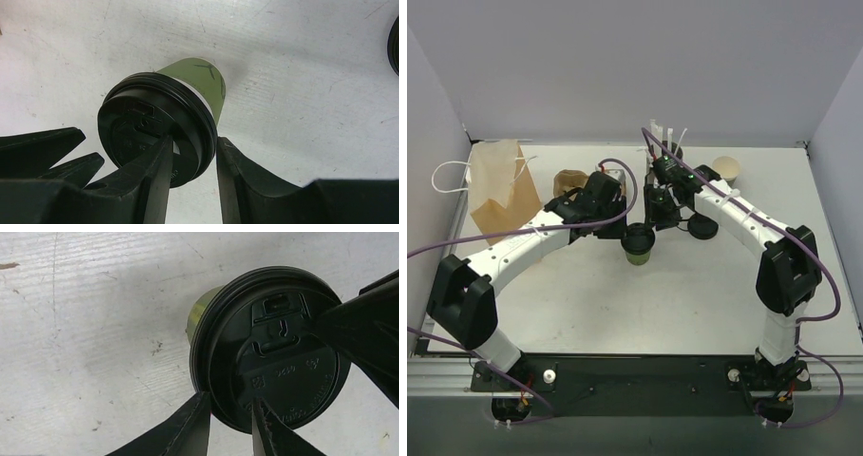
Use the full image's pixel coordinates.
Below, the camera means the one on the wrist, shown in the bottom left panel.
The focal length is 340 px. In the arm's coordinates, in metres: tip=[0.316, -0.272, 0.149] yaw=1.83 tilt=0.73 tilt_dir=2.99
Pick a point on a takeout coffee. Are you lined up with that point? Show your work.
Takeout coffee: pixel (267, 356)
Going straight down, the gripper lands at: (220, 392)
Offset right in the image ≈ 0.024 m
Offset up in the image ≈ 0.016 m
Image right, in the arm's axes = (cos(yaw), sin(yaw)) = (cos(1.83), sin(1.83)) = (-0.256, 0.967)
Image up, in the arm's axes = (-sin(yaw), cos(yaw)) = (-0.967, -0.256)
Move = offset right * image right + offset up * image up = 0.024 * (-0.256, 0.967) + 0.016 * (-0.967, -0.256) = (-0.022, 0.019) m
Goal = tip + move = (0.316, -0.272) + (-0.022, 0.019) = (0.294, -0.253) m
Distance to move = sqrt((-0.022)^2 + 0.019^2) = 0.029 m
Lined up (within 0.02 m)? 0.029 >= 0.02, so no
